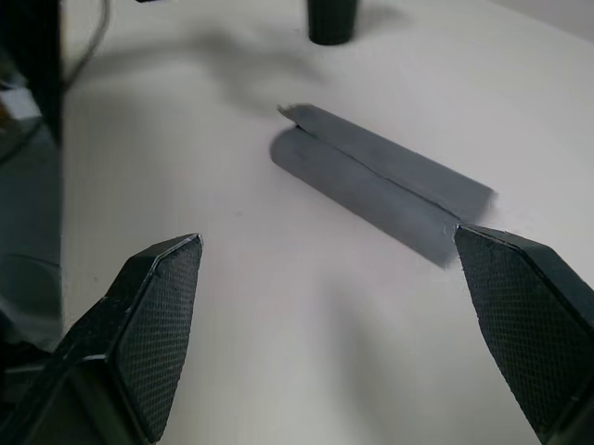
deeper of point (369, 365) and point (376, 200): point (376, 200)
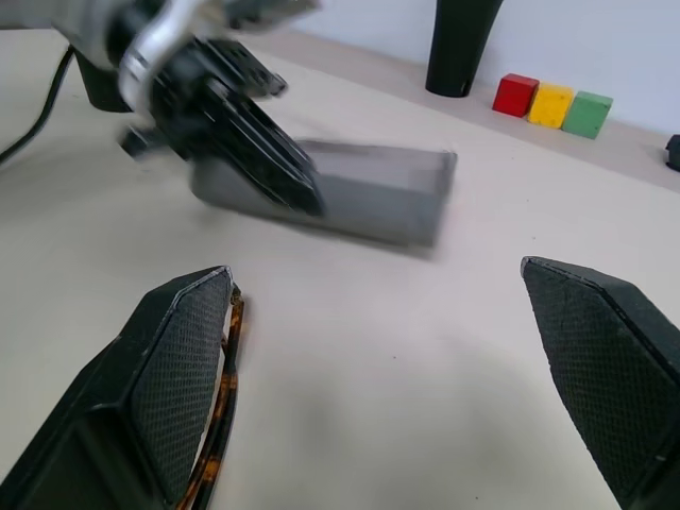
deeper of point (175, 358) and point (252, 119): point (252, 119)
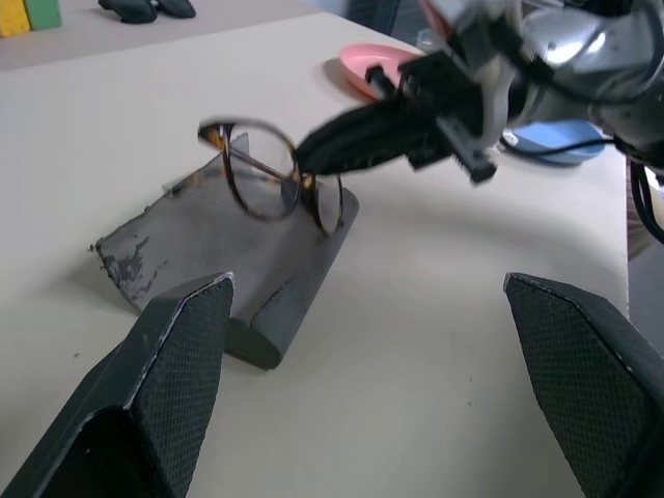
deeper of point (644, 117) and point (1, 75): point (1, 75)
